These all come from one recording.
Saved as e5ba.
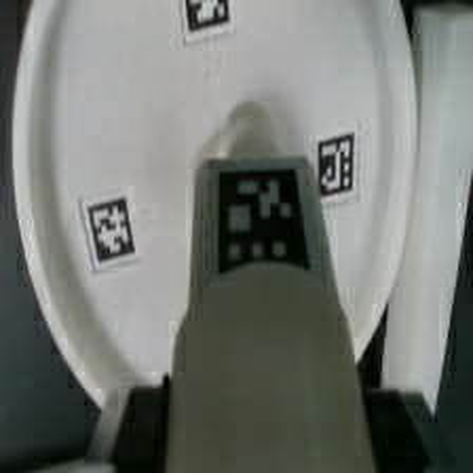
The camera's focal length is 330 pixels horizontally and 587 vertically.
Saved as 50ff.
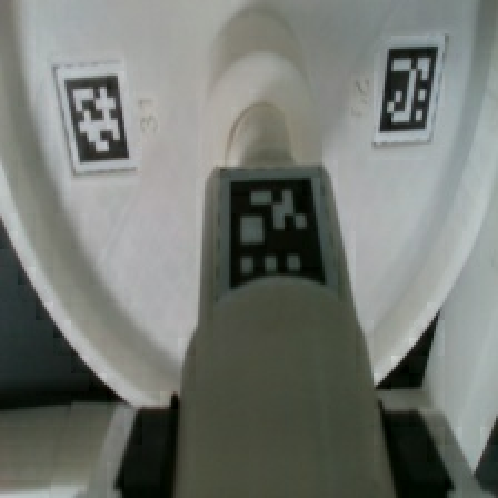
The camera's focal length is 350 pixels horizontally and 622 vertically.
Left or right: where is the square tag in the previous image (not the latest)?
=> Left.
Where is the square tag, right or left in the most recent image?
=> Right.
